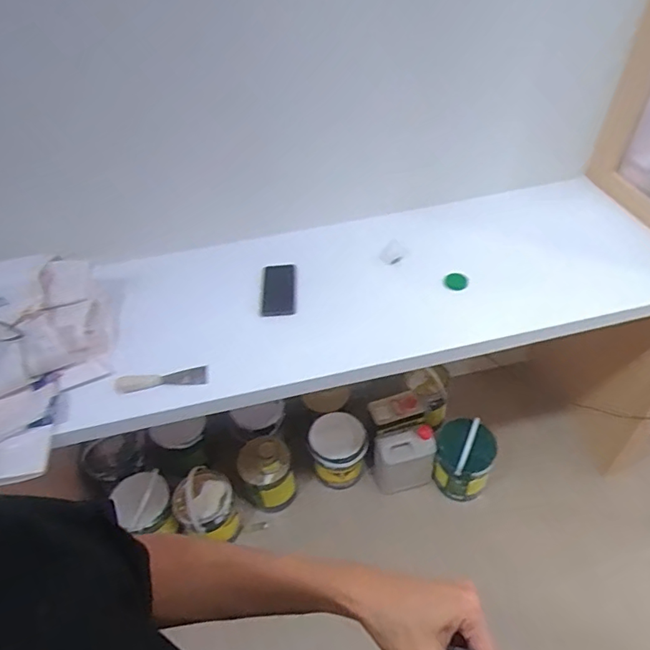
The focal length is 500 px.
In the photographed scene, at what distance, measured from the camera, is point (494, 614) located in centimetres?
141.7

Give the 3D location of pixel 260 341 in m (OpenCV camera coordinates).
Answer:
(-0.164, 0.042, 1.259)

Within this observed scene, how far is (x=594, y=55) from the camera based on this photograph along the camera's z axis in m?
1.19

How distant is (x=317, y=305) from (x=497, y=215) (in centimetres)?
48.3

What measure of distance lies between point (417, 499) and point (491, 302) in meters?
0.73

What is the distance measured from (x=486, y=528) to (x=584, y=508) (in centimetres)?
28.7

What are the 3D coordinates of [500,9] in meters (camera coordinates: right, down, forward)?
(0.365, -0.655, 1.030)

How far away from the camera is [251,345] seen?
1.26 metres

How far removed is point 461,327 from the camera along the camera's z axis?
120.2cm

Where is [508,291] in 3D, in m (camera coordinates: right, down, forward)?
(0.426, -0.077, 1.152)

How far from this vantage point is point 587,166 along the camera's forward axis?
132.9 centimetres

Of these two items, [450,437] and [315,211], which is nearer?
[315,211]

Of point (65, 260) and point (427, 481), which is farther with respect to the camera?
point (427, 481)

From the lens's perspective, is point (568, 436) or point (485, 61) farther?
point (568, 436)

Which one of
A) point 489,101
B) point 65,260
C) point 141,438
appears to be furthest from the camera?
point 141,438

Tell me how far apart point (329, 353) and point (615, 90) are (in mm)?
955

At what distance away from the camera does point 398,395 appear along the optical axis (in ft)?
5.02

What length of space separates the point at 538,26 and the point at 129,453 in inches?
58.44

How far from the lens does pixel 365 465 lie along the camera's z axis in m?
1.57

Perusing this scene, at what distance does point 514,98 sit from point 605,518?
1179mm

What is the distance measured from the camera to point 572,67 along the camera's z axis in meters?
1.19

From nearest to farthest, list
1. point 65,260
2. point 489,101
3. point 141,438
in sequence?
1. point 65,260
2. point 489,101
3. point 141,438

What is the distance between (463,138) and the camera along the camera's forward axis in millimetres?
1240
